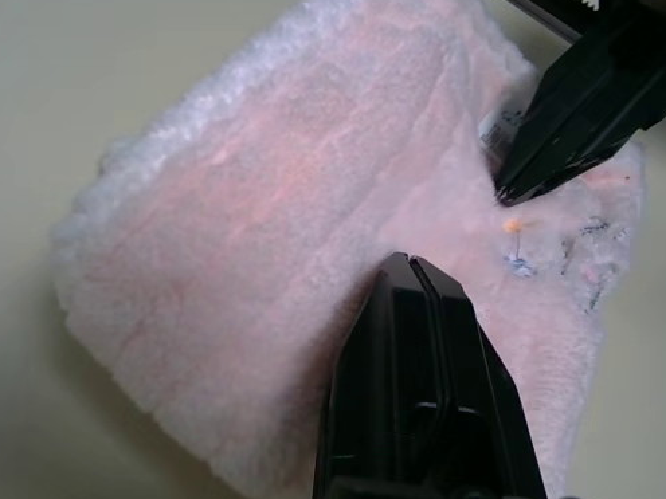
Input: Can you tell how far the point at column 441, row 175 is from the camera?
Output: about 6 in
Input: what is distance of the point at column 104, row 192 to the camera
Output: about 5 in
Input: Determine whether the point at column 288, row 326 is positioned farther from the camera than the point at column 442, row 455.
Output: yes
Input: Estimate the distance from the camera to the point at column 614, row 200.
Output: about 7 in
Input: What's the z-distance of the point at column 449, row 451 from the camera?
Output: about 3 in
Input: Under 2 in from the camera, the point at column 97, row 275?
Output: no
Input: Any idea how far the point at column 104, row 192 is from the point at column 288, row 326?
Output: about 2 in
